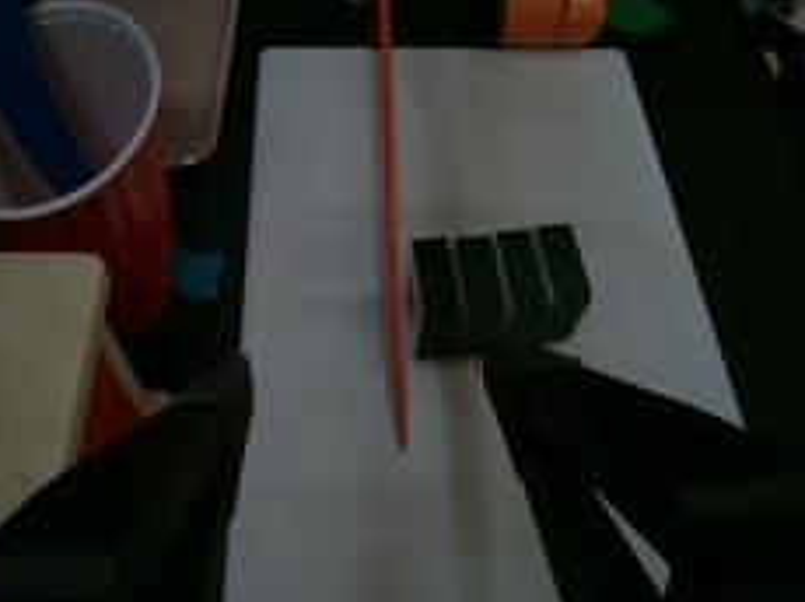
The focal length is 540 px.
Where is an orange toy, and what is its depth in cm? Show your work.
Location: (544, 8)
Endpoints: (502, 12), (607, 12)
Span in pixels = 607 − 502 = 105 px
True span ≈ 8.2 cm
Distance = focal length × true span / span in pixels = 540 × 8.2 / 105 = 42.2 cm
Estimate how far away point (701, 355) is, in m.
0.31
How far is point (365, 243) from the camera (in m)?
0.34
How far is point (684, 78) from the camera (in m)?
0.41
